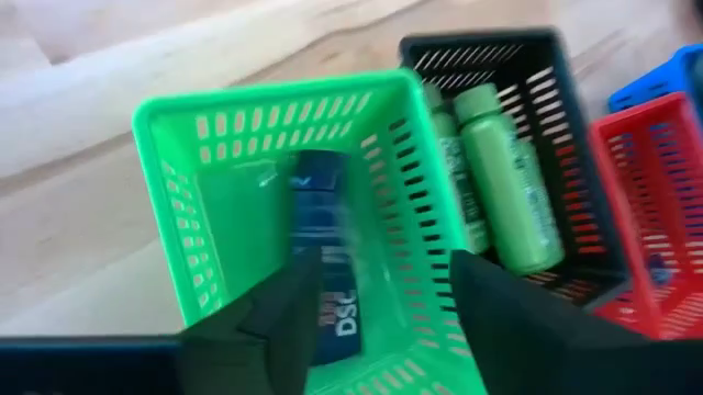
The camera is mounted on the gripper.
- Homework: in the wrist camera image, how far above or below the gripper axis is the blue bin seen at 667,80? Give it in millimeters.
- Up: 50 millimetres.
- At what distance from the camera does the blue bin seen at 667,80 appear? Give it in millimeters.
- 284 millimetres.
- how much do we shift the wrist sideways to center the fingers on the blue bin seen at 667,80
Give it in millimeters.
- Right: 241 millimetres.
